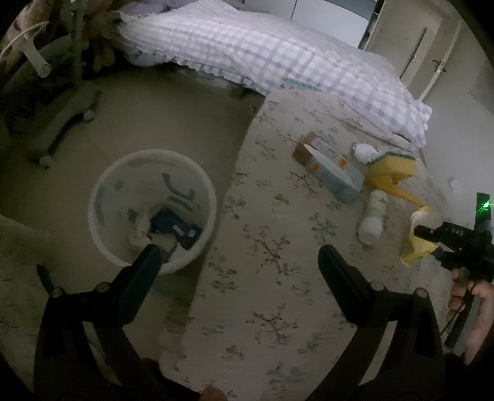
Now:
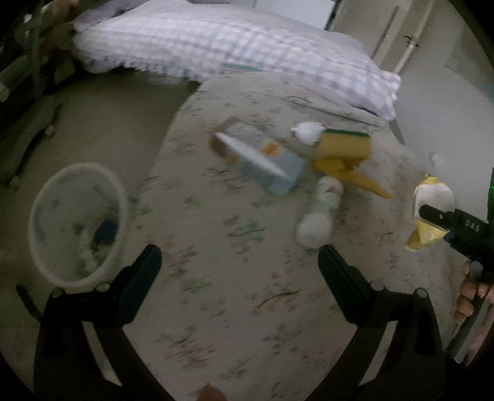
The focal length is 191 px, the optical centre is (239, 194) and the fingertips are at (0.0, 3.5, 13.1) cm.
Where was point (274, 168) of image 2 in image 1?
[346, 179]
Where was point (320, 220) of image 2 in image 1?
[377, 224]
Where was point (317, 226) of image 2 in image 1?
[375, 227]
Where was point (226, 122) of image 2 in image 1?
[309, 135]
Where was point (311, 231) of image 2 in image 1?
[370, 231]
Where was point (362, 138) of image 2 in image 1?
[411, 160]
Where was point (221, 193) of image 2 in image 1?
[304, 195]
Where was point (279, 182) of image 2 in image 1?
[349, 191]
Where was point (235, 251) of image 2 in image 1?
[317, 242]
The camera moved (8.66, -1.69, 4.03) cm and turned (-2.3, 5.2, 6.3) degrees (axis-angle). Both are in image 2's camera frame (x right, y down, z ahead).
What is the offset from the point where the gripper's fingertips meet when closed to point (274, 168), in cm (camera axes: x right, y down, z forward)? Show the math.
Match in image 1: (346, 179)
Lens distortion: too large to triangulate
Depth by eye ~ 21.0 cm
Right of the camera = (x - centre x) * depth / focal length = (274 - 239) * 21.0 / 191 = 3.8 cm
Down from the camera = (y - centre y) * depth / focal length = (168 - 194) * 21.0 / 191 = -2.9 cm
Offset = (right, down, depth) - fingertips = (3.8, -2.9, 21.0) - (0.0, 3.5, 13.1) = (3.8, -6.4, 7.9) cm
Would closing now pinch that exact spot? no
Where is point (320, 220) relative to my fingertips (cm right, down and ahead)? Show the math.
Match in image 1: (377, 224)
Lens distortion: too large to triangulate
Depth by eye ~ 18.8 cm
Right of the camera ~ 8.6 cm
Down from the camera ~ 2.8 cm
Offset = (right, down, depth) - fingertips = (8.6, 2.8, 18.8) - (0.0, 3.5, 13.1) = (8.6, -0.7, 5.7) cm
Would closing now pinch that exact spot? no
